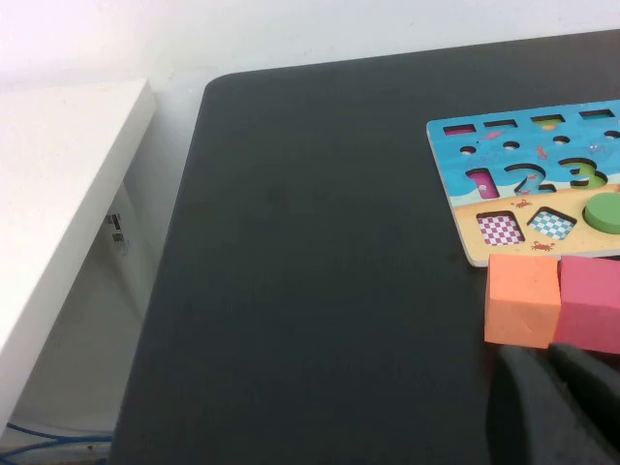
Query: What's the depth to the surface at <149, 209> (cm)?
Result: 73.4
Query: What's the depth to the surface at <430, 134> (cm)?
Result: 49.3
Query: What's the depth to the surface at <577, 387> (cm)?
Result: 9.7
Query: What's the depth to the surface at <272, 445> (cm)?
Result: 28.8
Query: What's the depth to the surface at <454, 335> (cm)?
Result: 33.2
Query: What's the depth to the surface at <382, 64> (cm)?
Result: 60.9
